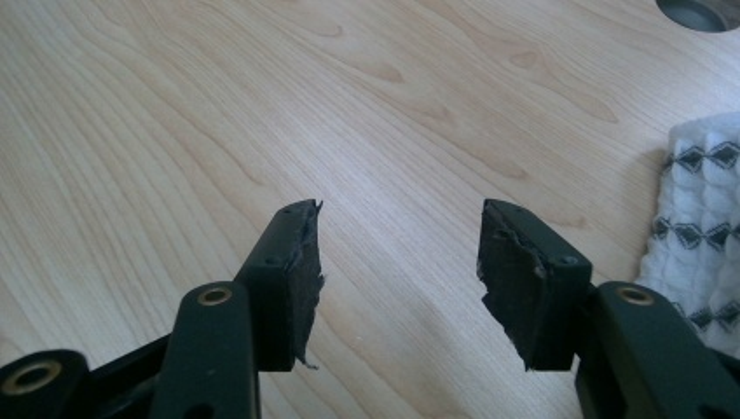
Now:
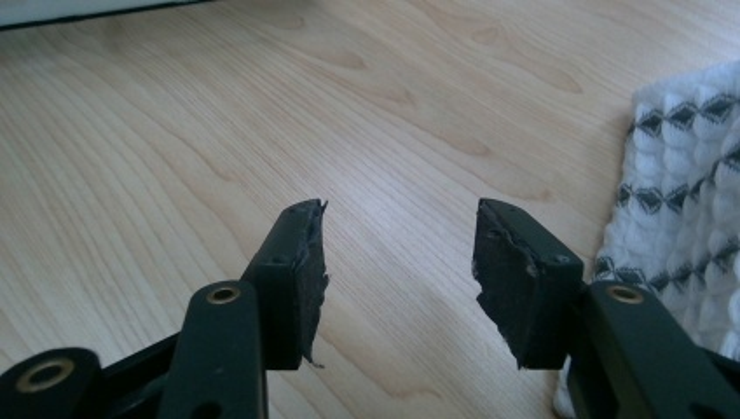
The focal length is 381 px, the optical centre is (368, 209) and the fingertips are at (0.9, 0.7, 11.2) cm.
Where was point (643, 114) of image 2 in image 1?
[682, 149]
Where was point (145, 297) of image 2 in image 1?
[170, 299]
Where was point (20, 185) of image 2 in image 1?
[42, 175]
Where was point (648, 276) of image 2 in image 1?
[687, 312]
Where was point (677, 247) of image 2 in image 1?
[720, 286]
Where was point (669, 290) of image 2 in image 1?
[713, 328]
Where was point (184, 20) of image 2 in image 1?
[219, 18]
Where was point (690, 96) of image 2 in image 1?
[733, 136]
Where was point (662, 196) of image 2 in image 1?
[701, 232]
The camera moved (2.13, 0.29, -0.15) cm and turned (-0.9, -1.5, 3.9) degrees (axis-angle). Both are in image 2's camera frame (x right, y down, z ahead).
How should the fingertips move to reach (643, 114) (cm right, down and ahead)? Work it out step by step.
Same point in image 1: (682, 149)
Lens distortion: small
Without the rotation = (682, 149) rotated by (0.9, 1.5, -3.9) degrees = (695, 119)
Shift in x = 695 - 643 = 52 px
Pixels from centre = 695 - 368 = 327 px
Depth = (focal length * move right - pixels from centre * move ahead) / shift = (381 * 2.13 - 327 * (-0.15)) / 52 = (811.53 - (-49.05)) / 52 = 860.58 / 52 = 16.5 cm
Right of the camera = (x - centre x) * depth / focal length = (643 - 368) * 16.5 / 381 = 11.9 cm
Down from the camera = (y - centre y) * depth / focal length = (114 - 209) * 16.5 / 381 = -4.1 cm
Offset = (right, down, depth) - fingertips = (11.9, -4.1, 16.5) - (0.9, 0.7, 11.2) = (11.0, -4.8, 5.3) cm
Would the fingertips close on that exact spot? no
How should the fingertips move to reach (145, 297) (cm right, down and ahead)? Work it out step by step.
Same point in image 1: (170, 299)
Lens distortion: small
Without the rotation = (170, 299) rotated by (0.9, 1.5, -3.9) degrees = (189, 304)
Shift in x = 189 - 145 = 44 px
Pixels from centre = 189 - 368 = -179 px
Depth = (focal length * move right - pixels from centre * move ahead) / shift = (381 * 2.13 - (-179) * (-0.15)) / 44 = (811.53 - 26.85) / 44 = 784.68 / 44 = 17.8 cm
Right of the camera = (x - centre x) * depth / focal length = (145 - 368) * 17.8 / 381 = -10.4 cm
Down from the camera = (y - centre y) * depth / focal length = (297 - 209) * 17.8 / 381 = 4.1 cm
Offset = (right, down, depth) - fingertips = (-10.4, 4.1, 17.8) - (0.9, 0.7, 11.2) = (-11.3, 3.4, 6.6) cm
Would the fingertips close on that exact spot? no
